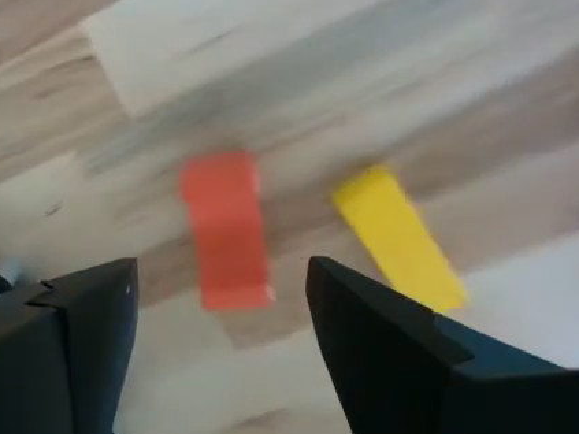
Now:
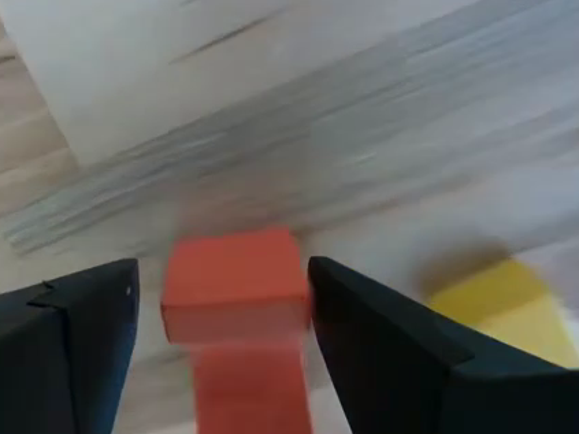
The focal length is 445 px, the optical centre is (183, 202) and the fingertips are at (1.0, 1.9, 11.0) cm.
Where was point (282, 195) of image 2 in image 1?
[244, 131]
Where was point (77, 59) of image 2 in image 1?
[129, 57]
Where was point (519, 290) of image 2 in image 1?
[380, 184]
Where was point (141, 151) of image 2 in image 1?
[164, 109]
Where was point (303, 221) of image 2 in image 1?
[256, 146]
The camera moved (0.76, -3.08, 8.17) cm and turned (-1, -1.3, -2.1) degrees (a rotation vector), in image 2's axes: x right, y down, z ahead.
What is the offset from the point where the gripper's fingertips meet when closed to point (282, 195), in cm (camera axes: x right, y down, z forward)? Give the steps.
In image 1: (244, 131)
Lens distortion: small
With the camera's turn undone = (244, 131) rotated by (1, 1.3, 2.1) degrees = (257, 125)
Shift in y = 125 - 195 = -70 px
Pixels from centre = 125 - 202 = -77 px
Depth = (focal length · move down - pixels from centre · move ahead) / shift = (445 · (-3.08) - (-77) · 8.17) / (-70) = (-1370.6 - (-629.09)) / (-70) = -741.51 / (-70) = 10.6 cm
Right of the camera = (x - centre x) · depth / focal length = (282 - 183) · 10.6 / 445 = 2.4 cm
Down from the camera = (y - centre y) · depth / focal length = (195 - 202) · 10.6 / 445 = -0.2 cm
From the fingertips = (right, down, depth) - fingertips = (2.4, -0.2, 10.6) - (1.0, 1.9, 11.0) = (1.4, -2.1, -0.4) cm
Between the fingers? no
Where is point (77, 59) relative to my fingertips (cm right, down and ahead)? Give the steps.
In image 1: (129, 57)
Lens distortion: small
With the camera's turn undone = (129, 57) rotated by (1, 1.3, 2.1) degrees = (144, 47)
Shift in x = 144 - 77 = 67 px
Pixels from centre = 144 - 183 = -39 px
Depth = (focal length · move right - pixels from centre · move ahead) / shift = (445 · 0.76 - (-39) · 8.17) / 67 = (338.2 - (-318.63)) / 67 = 656.83 / 67 = 9.8 cm
Right of the camera = (x - centre x) · depth / focal length = (77 - 183) · 9.8 / 445 = -2.3 cm
Down from the camera = (y - centre y) · depth / focal length = (59 - 202) · 9.8 / 445 = -3.1 cm
From the fingertips = (right, down, depth) - fingertips = (-2.3, -3.1, 9.8) - (1.0, 1.9, 11.0) = (-3.3, -5.0, -1.2) cm
Between the fingers? no
